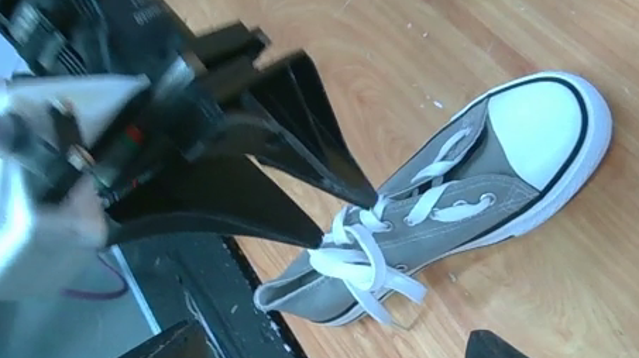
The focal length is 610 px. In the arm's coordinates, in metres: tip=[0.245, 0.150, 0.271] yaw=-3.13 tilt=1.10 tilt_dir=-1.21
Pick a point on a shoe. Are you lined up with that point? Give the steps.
Shoe: pixel (502, 167)
Going straight down, the gripper lands at: (592, 333)
Gap right in the image ~ -0.035 m
Gap up in the image ~ 0.096 m
Image right, in the arm's axes = (cos(yaw), sin(yaw)) = (cos(-3.13), sin(-3.13)) = (-1.000, -0.012)
Image up, in the arm's axes = (-sin(yaw), cos(yaw)) = (0.012, -1.000)
Move = gap right * image right + gap up * image up = -0.035 * (-1.000, -0.012) + 0.096 * (0.012, -1.000) = (0.036, -0.096) m
Goal = tip + move = (0.245, 0.150) + (0.036, -0.096) = (0.281, 0.054) m
Distance to move = sqrt(0.036**2 + (-0.096)**2) = 0.103 m
Lined up (within 0.02 m)? 0.103 >= 0.02, so no
